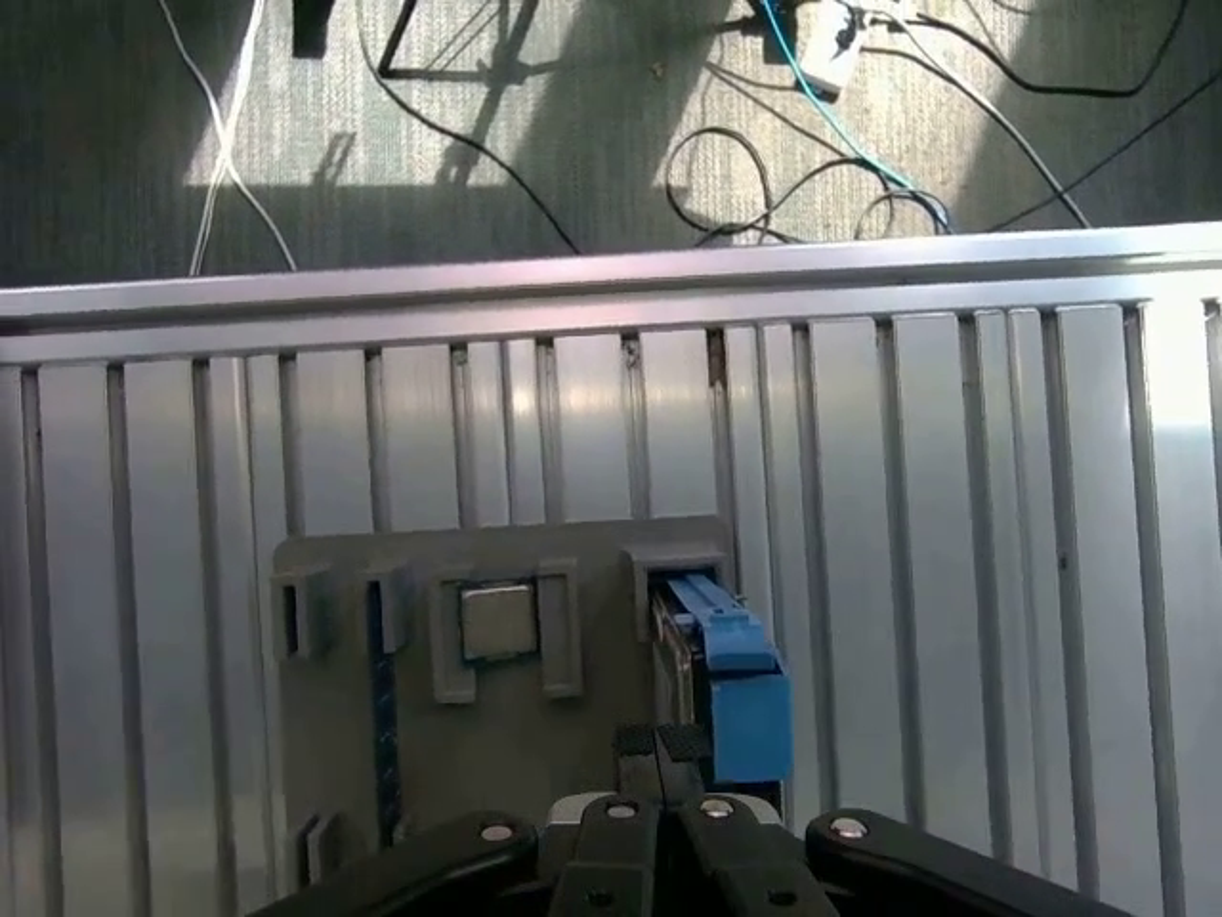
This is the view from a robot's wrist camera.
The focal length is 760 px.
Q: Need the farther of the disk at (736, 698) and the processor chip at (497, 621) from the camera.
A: The processor chip.
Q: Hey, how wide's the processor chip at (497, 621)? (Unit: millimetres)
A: About 31 mm.
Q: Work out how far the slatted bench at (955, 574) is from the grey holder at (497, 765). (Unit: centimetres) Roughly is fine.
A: About 23 cm.
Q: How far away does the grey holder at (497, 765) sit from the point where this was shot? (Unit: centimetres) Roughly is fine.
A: About 34 cm.
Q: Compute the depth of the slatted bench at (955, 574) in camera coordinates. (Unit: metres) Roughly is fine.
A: About 0.36 m.
